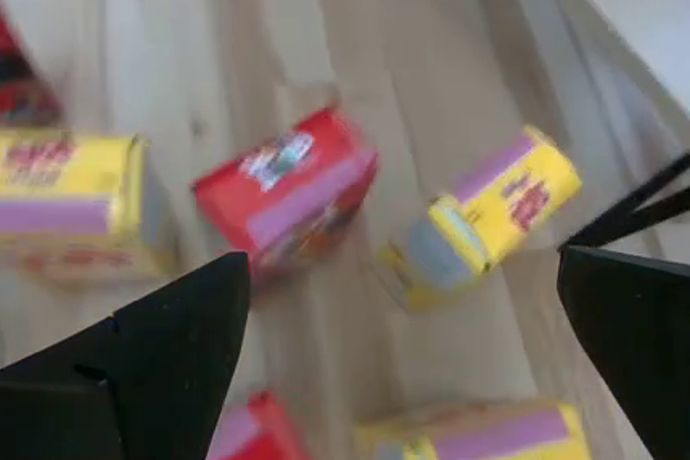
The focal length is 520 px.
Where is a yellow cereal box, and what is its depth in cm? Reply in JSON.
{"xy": [473, 227], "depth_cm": 22.8}
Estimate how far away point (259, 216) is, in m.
0.213
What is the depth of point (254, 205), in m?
0.215
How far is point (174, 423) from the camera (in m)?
0.077
